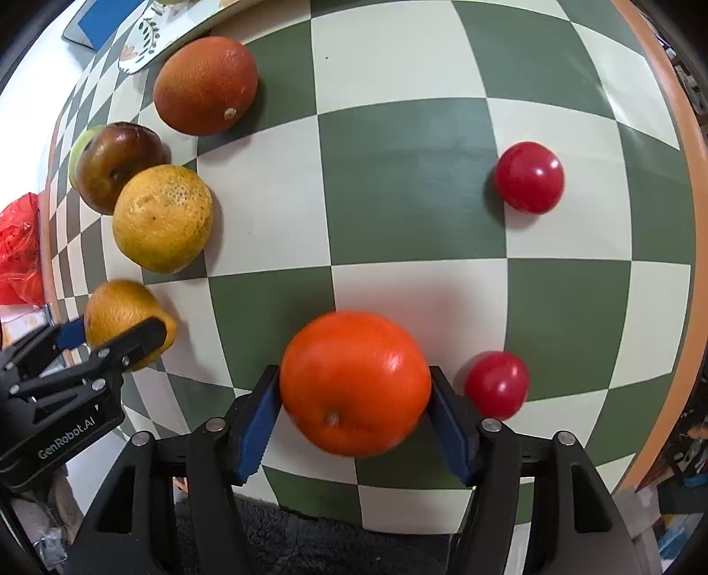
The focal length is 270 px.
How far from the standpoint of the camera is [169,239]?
0.117 meters

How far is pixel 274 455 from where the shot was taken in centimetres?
18.7

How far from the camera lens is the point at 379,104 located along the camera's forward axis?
0.109m

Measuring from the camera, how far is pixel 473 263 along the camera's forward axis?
119 millimetres

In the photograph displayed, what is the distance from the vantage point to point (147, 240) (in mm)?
111

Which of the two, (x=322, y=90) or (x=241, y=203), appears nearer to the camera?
(x=322, y=90)

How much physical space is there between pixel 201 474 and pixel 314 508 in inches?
8.43

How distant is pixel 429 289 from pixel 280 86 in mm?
140

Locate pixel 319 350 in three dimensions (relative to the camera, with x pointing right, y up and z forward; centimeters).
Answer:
(-1.1, -1.7, 8.9)

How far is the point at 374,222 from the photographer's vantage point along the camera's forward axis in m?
0.125

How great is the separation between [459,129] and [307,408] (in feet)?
0.448

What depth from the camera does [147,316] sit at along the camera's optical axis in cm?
11.8

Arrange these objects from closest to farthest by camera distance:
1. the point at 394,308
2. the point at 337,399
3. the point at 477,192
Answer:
the point at 337,399 → the point at 477,192 → the point at 394,308

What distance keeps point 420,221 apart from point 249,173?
0.096 metres

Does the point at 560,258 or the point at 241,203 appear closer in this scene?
the point at 560,258

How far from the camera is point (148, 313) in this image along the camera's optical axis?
4.71 inches

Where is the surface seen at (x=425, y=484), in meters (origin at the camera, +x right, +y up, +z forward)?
(0.053, -0.134, 0.160)

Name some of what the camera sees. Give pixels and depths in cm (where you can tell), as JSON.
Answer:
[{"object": "red cherry tomato", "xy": [498, 385], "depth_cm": 11.2}, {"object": "bright orange", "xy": [354, 383], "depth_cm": 8.5}, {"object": "red plastic bag", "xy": [18, 247]}]
